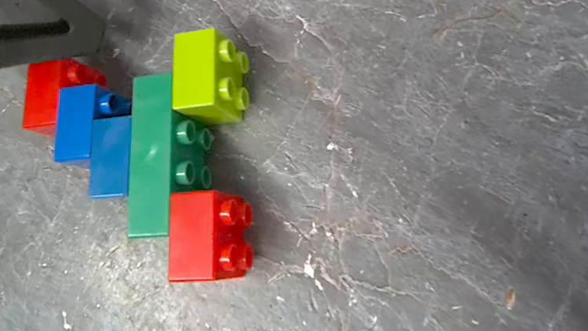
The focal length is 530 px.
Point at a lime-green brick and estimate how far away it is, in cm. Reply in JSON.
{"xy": [208, 58], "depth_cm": 22.3}
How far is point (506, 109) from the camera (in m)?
0.212
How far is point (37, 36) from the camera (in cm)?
23.5
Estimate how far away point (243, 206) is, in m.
0.220
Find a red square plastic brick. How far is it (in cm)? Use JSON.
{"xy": [208, 216], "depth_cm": 20.4}
